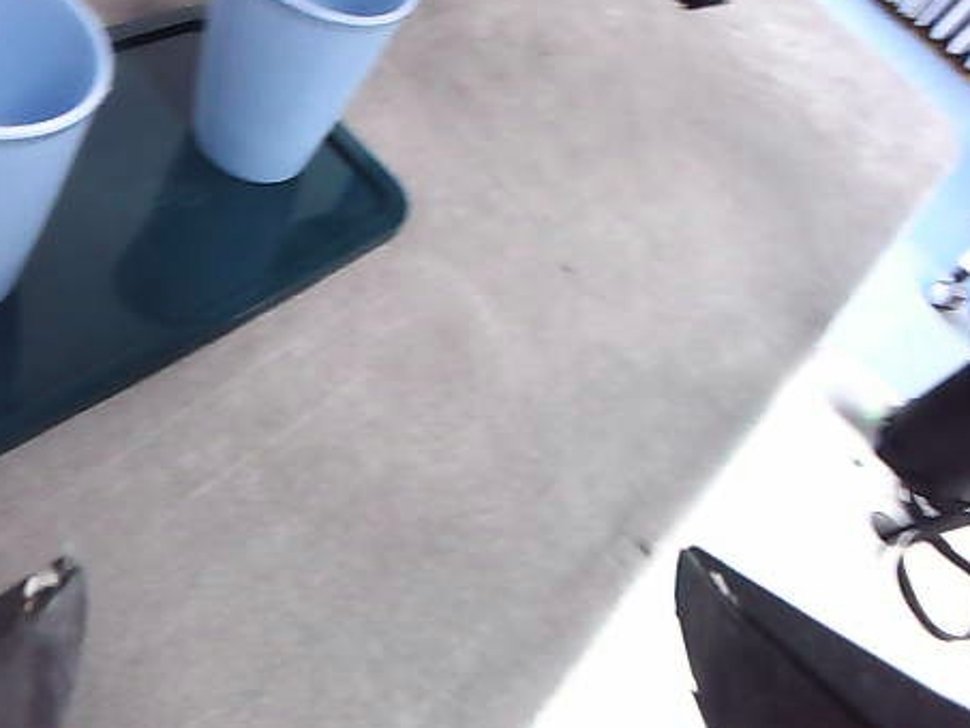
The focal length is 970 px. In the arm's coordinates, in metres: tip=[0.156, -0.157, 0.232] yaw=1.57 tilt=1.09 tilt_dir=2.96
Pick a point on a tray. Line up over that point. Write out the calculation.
Tray: at (110, 294)
Spot straight below the gripper: below the picture
Error right in the picture ≈ -0.047 m
Error up in the picture ≈ 0.208 m
Picture right, in the arm's axes = (cos(yaw), sin(yaw)) = (cos(1.57), sin(1.57)) = (0.001, 1.000)
Picture up, in the arm's axes = (-sin(yaw), cos(yaw)) = (-1.000, 0.001)
Move = error right × picture right + error up × picture up = -0.047 × (0.001, 1.000) + 0.208 × (-1.000, 0.001) = (-0.208, -0.047) m
Goal = tip + move = (0.156, -0.157) + (-0.208, -0.047) = (-0.052, -0.204) m
Length of the move = √((-0.208)² + (-0.047)²) = 0.213 m
Lined up before moving (within 0.02 m)? 0.213 ≥ 0.02, so no
